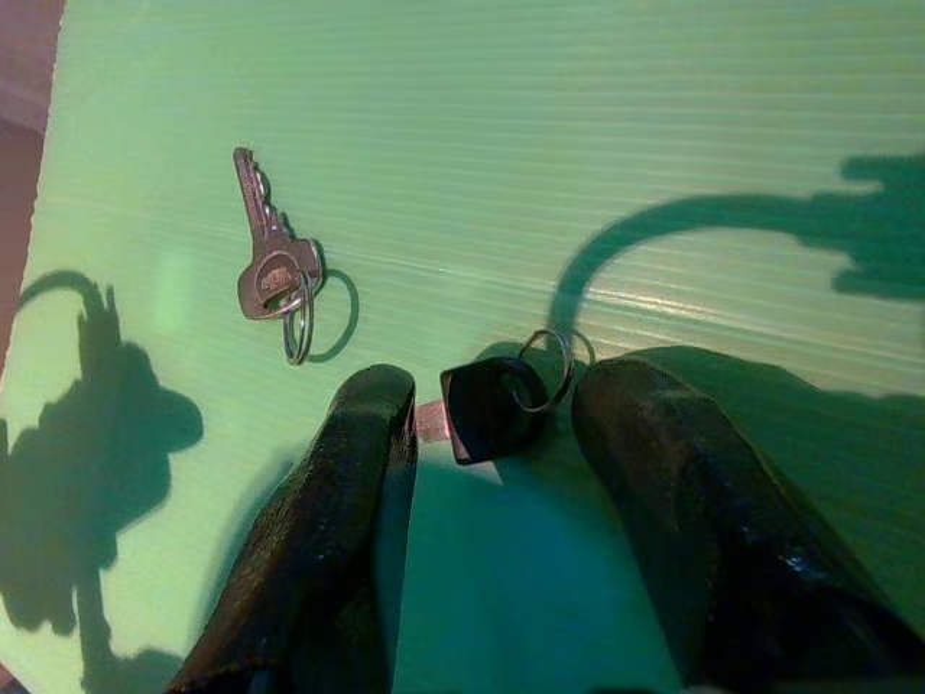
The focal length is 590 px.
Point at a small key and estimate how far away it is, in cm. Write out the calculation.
Location: (480, 415)
Opposite edges: (469, 364), (493, 458)
Apparent size = √((493 - 469)² + (458 - 364)²) = 97 px
True size ≈ 1.8 cm
Depth = focal length × true size / apparent size = 590 × 1.8 / 97 = 10.9 cm
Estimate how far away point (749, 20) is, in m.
0.099
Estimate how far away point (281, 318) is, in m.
0.153
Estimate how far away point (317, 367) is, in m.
0.145
